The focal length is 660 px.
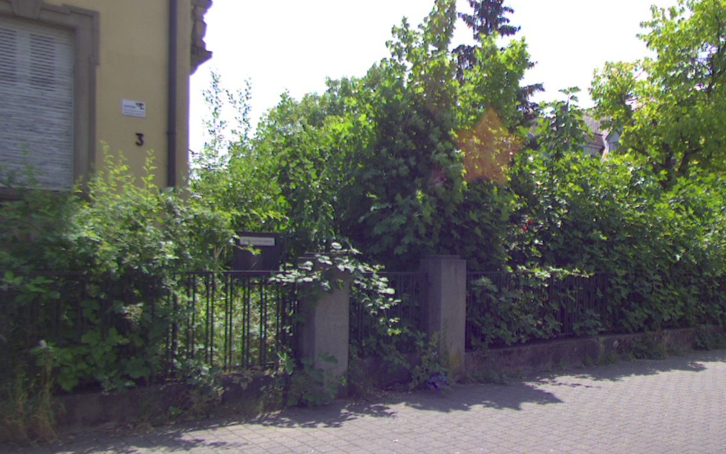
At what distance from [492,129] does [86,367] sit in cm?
601

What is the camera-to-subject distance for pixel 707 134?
20460 millimetres

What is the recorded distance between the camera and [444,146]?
8214 millimetres

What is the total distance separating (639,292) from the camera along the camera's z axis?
1046cm

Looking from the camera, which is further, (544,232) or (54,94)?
(544,232)

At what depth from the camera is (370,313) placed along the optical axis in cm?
733

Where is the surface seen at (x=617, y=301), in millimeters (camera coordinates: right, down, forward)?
(3965, 1102, 9906)

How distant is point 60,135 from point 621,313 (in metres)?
8.34

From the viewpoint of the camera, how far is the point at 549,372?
823 cm

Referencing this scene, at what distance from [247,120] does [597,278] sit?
6.57 metres

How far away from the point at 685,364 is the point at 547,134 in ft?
14.3

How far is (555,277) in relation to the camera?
9.14 meters

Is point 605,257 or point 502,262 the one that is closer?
point 502,262

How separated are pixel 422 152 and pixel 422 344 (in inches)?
104

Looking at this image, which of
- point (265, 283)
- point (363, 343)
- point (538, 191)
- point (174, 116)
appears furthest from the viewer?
point (538, 191)

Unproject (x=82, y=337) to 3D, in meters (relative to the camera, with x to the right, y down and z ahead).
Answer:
(-2.27, 0.87, 5.62)

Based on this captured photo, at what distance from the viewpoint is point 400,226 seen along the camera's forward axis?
27.2ft

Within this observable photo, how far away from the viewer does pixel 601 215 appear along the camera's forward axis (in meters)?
10.2

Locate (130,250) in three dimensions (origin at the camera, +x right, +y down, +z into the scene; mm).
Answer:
(-2123, 218, 6354)

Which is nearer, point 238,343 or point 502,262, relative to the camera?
point 238,343

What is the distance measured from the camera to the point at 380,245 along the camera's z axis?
8759 millimetres

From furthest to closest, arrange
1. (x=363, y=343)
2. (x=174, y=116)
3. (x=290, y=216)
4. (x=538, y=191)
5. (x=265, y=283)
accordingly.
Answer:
1. (x=538, y=191)
2. (x=174, y=116)
3. (x=290, y=216)
4. (x=363, y=343)
5. (x=265, y=283)

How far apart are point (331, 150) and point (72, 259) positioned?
376cm
